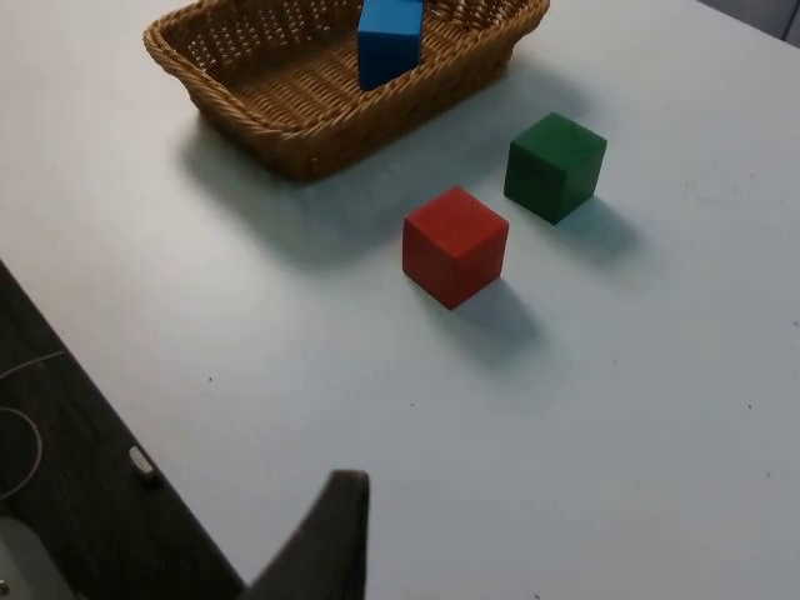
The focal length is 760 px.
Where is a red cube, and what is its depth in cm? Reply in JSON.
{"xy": [455, 245], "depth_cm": 47.1}
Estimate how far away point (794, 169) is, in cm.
60.2
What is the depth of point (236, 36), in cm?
63.8
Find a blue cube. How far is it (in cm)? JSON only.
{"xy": [389, 36], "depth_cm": 59.7}
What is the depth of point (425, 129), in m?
0.625
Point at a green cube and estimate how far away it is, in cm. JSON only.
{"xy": [555, 165], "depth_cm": 52.3}
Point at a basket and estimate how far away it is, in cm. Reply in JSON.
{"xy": [290, 140], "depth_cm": 51.5}
